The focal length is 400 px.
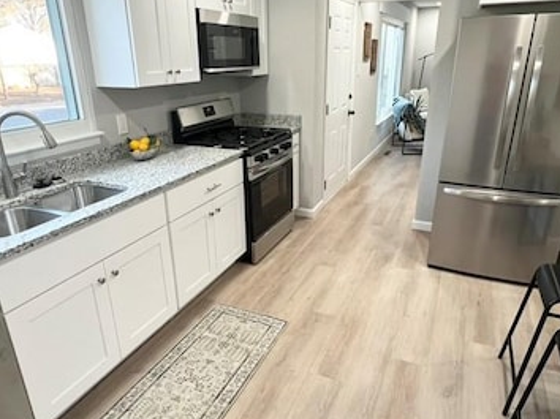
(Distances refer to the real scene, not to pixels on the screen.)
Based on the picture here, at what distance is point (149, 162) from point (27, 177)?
2.31 feet

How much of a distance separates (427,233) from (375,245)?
0.60 meters

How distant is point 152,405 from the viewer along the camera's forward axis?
1.94 metres

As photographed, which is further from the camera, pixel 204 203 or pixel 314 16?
pixel 314 16

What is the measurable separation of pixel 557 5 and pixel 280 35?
7.03 ft

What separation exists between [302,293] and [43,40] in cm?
225

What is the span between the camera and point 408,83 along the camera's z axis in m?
8.09

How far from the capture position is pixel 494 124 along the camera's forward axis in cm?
269

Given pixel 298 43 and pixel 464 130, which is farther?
pixel 298 43

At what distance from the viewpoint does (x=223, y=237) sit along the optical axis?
2835 millimetres

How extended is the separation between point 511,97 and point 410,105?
14.3 ft

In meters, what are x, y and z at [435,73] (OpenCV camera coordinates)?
(1.32, -1.15, 3.40)

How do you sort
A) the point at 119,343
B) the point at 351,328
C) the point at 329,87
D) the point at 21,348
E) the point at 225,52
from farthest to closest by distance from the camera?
the point at 329,87 > the point at 225,52 > the point at 351,328 > the point at 119,343 > the point at 21,348

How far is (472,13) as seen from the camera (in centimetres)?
315

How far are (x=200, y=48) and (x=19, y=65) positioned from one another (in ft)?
3.84

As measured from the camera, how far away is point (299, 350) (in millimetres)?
2321

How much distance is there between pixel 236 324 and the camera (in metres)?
2.53

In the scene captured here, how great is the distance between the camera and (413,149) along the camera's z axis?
690cm

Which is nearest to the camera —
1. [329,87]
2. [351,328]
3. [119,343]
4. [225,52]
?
[119,343]

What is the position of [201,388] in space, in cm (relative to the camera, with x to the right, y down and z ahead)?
(-40, 91, 204)

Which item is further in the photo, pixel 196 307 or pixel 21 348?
pixel 196 307

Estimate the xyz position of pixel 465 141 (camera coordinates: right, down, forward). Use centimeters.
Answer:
(129, -47, 281)

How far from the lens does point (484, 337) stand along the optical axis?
2420mm
